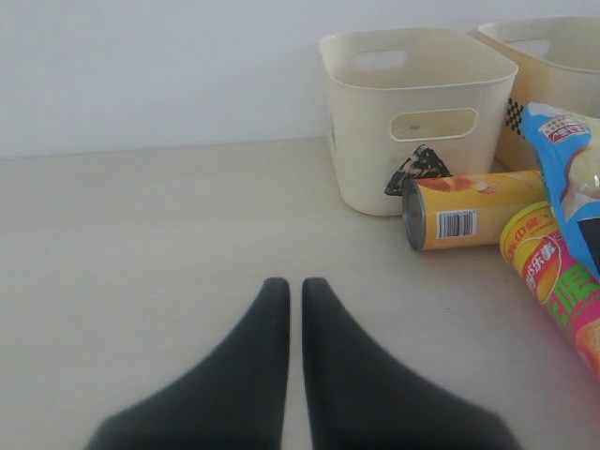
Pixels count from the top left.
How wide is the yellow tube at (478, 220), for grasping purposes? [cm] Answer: 6 cm
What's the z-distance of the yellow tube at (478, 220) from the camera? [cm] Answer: 40 cm
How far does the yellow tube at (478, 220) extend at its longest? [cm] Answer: 11 cm
